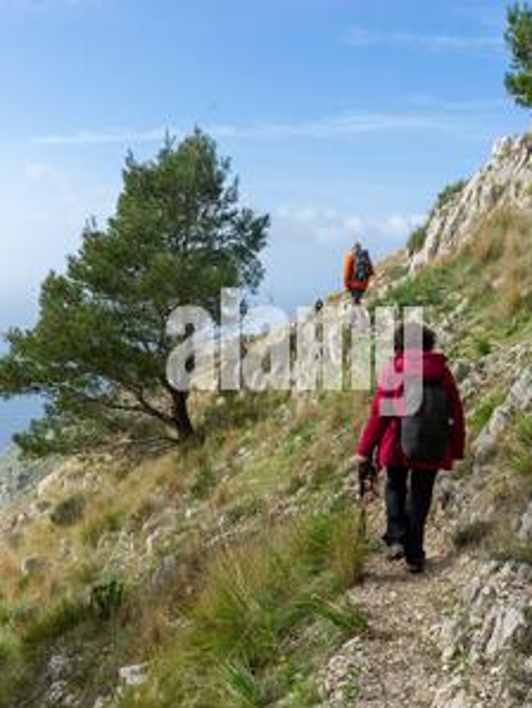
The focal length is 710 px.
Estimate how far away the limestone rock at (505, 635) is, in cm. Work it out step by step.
Edges: (516, 608), (489, 657)
Real size ~ 34.0 cm
Apparent size = sqrt((516 - 489)**2 + (657 - 608)**2) = 56 px
Depth = focal length * real size / apparent size = 710 * 34.0 / 56 = 431.1 cm
